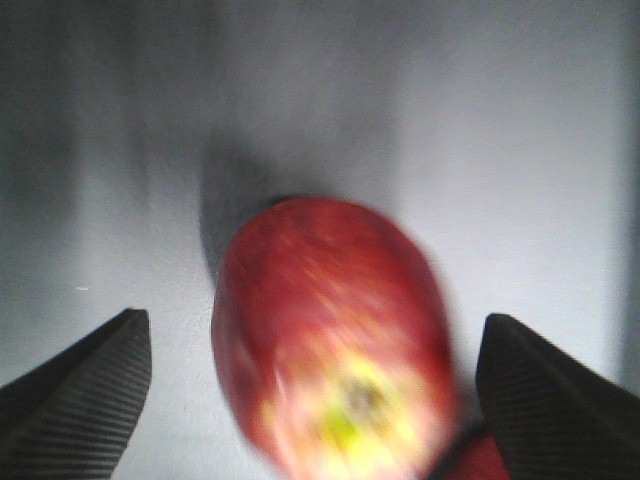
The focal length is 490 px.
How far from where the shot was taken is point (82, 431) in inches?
3.39

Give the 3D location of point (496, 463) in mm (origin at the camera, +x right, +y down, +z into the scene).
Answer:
(67, 94, 194)

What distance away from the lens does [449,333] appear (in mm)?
124

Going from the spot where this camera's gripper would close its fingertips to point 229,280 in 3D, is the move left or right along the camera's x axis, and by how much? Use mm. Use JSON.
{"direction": "left", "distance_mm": 24}

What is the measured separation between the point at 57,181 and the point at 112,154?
0.77 inches

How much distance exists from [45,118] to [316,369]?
12.0 centimetres

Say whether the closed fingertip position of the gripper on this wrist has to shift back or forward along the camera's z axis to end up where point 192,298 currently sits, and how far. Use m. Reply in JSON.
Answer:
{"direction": "forward", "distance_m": 0.057}

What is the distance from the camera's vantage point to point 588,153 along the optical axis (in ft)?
0.615

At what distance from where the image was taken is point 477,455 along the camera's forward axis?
20.1cm

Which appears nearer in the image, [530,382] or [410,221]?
[530,382]

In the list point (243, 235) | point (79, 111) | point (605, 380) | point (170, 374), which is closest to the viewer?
point (605, 380)

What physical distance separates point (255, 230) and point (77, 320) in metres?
0.083

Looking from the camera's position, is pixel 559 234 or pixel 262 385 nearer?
pixel 262 385

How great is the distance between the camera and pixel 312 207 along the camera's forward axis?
0.452 ft

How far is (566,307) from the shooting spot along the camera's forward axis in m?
0.198

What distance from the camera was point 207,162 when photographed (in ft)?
0.554

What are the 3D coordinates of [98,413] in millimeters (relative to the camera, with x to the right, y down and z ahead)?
(-41, 35, 92)

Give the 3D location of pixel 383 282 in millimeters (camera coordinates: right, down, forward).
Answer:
(14, 14, 118)

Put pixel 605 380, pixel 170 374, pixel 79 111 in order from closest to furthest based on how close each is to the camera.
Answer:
pixel 605 380
pixel 79 111
pixel 170 374

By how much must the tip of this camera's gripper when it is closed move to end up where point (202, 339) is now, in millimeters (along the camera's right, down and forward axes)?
(-44, 13, 60)

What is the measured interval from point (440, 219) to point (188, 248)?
0.091 metres

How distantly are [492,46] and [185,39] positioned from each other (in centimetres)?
10.5

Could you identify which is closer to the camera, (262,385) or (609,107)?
(262,385)

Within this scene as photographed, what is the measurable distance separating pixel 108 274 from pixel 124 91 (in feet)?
0.202

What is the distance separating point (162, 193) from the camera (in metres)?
0.168

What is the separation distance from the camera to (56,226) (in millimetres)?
166

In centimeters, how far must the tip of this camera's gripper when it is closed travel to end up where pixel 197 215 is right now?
7.4
